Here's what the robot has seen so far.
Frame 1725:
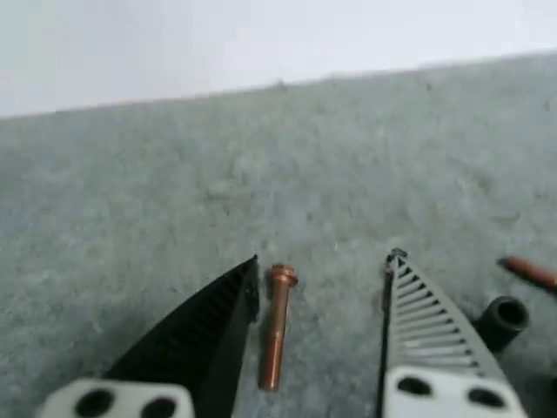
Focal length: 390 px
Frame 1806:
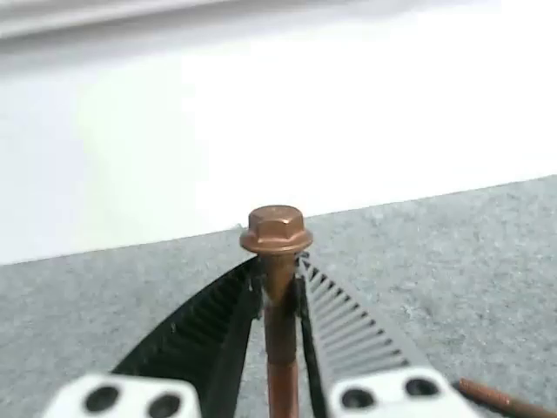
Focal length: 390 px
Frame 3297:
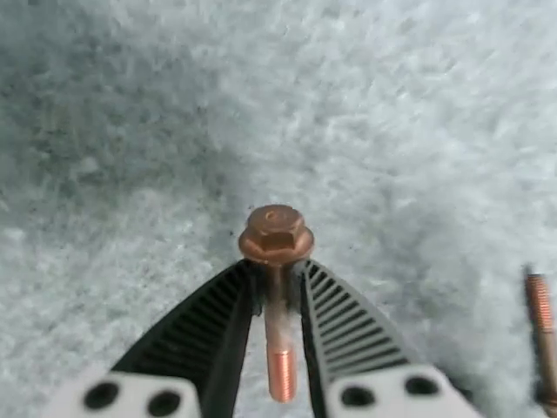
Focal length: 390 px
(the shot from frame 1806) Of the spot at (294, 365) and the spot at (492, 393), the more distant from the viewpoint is the spot at (492, 393).
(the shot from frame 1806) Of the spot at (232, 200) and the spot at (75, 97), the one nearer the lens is the spot at (75, 97).
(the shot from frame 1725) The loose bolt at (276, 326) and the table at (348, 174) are 0.146 m apart.
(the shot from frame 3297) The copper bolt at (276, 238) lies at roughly 0.110 m from the camera.
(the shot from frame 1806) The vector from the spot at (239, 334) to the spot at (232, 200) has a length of 0.361 m.
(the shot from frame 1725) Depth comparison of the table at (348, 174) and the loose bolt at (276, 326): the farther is the table.
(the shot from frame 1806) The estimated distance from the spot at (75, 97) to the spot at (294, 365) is 0.382 m.
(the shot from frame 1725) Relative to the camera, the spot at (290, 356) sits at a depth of 0.217 m.
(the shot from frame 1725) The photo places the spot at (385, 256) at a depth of 0.255 m.
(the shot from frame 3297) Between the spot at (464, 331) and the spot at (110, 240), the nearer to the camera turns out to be the spot at (110, 240).
